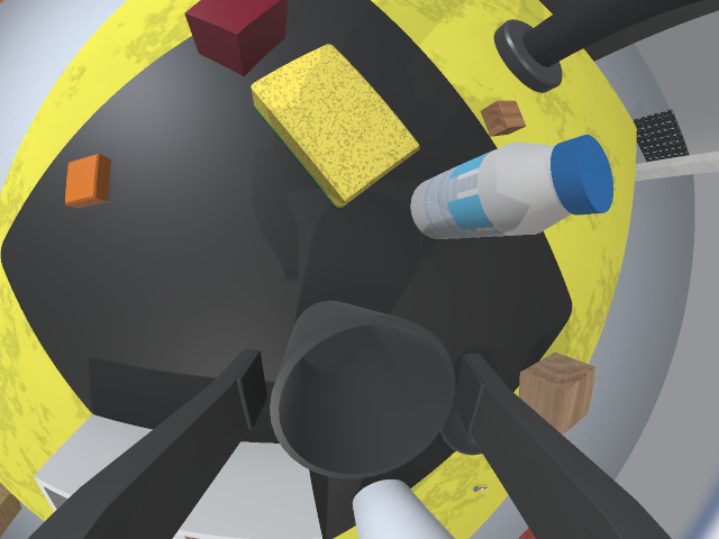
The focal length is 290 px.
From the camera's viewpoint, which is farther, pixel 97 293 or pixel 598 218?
pixel 598 218

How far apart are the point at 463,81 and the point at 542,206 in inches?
6.83

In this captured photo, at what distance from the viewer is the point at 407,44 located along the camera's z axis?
0.18 meters

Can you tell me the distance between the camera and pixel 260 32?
0.417 feet

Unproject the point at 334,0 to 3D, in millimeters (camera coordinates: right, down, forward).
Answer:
(-21, -227, 165)

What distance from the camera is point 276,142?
6.53 inches

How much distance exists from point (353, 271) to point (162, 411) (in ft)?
0.57

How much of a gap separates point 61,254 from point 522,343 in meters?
0.39

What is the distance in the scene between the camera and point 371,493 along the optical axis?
0.19m

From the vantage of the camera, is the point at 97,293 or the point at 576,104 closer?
the point at 97,293

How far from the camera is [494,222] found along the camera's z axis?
4.74 inches

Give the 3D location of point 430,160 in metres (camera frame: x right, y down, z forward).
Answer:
(0.052, -0.080, 0.193)

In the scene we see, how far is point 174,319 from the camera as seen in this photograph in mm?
156

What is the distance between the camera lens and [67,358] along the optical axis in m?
0.13

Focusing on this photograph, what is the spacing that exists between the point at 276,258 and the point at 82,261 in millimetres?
148

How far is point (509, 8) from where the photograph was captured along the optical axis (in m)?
0.21
